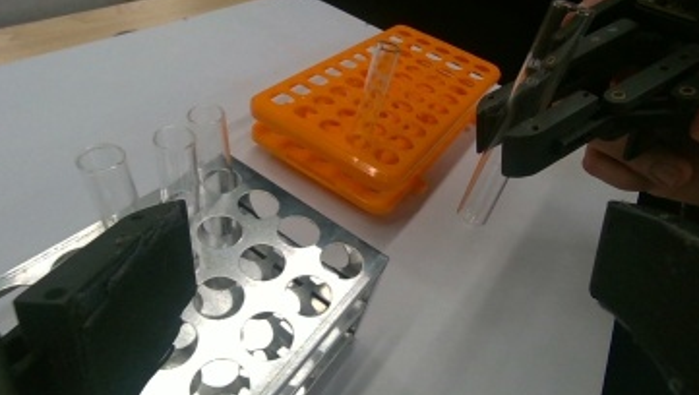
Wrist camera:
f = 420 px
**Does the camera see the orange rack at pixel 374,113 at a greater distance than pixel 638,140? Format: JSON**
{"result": true}

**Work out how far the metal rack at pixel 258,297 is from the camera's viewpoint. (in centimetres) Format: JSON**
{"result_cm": 15.7}

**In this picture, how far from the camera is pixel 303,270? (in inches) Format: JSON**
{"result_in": 6.7}

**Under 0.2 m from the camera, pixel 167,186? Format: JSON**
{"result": true}

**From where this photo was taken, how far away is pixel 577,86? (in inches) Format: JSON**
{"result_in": 7.7}

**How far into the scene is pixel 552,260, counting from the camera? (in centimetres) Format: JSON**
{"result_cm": 31.1}

